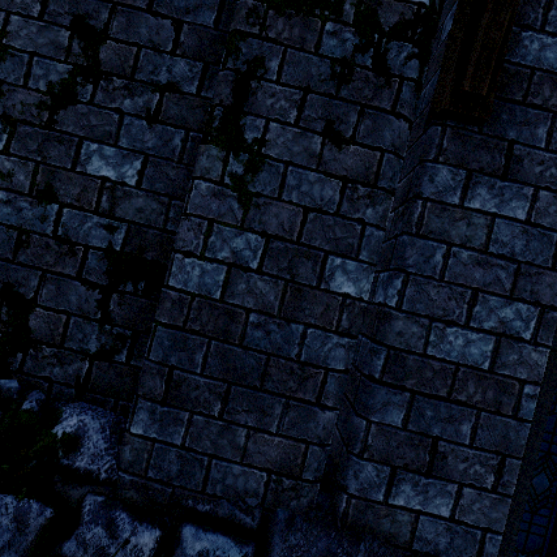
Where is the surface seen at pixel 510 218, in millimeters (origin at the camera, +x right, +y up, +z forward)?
(1131, 291, 2040)

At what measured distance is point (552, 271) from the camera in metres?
2.03

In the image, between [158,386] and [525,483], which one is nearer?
[158,386]

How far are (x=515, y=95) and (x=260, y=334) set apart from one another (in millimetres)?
1705

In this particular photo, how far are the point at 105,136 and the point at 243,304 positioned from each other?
1261 millimetres

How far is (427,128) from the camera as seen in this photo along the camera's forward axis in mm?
2172

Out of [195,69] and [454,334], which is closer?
[454,334]

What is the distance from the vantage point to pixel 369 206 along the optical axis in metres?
2.04

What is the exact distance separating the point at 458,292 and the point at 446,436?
699 mm

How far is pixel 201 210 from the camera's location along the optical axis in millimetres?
2045

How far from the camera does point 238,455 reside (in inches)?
79.1

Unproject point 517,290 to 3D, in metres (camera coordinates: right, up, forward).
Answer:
(1.16, -0.06, 2.03)

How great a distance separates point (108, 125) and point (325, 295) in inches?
60.5

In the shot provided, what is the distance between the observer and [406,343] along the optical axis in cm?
202

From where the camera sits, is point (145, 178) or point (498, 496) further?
point (145, 178)

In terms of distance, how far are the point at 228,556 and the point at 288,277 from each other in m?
1.29

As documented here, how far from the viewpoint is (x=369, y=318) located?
2324 millimetres

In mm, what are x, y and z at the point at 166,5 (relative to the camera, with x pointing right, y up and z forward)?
(-627, 1524, 2373)

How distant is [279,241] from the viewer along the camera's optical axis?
2.04 meters

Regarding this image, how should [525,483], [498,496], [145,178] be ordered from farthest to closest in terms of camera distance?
[525,483]
[145,178]
[498,496]

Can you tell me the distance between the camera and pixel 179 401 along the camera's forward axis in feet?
6.62

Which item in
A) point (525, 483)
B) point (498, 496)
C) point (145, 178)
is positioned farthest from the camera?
point (525, 483)

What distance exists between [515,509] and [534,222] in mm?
4743
